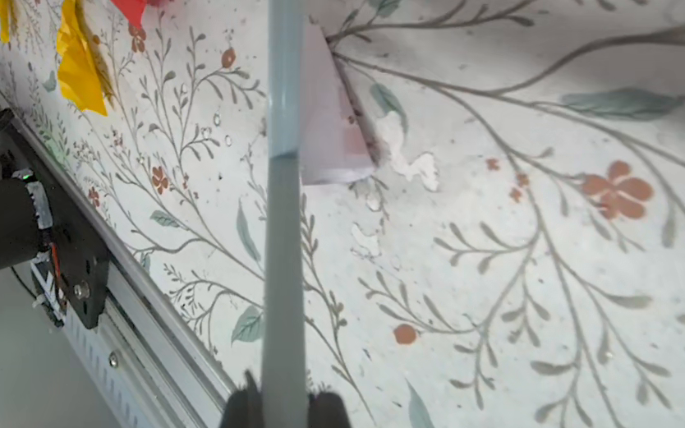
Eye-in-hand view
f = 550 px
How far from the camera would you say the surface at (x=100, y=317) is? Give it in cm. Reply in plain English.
39.8 cm.

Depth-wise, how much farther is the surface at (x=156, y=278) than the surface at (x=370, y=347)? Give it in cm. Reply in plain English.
Roughly 10.9 cm farther from the camera.

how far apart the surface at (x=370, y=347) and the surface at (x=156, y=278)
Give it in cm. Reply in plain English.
They're about 16.5 cm apart.

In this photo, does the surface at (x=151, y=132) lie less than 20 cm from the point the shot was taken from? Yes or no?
no

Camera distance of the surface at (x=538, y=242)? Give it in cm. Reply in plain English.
17.3 cm from the camera.

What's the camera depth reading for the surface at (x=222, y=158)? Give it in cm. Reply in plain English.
Maybe 26.4 cm.

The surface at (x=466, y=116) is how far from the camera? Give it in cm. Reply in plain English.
Approximately 17.6 cm.

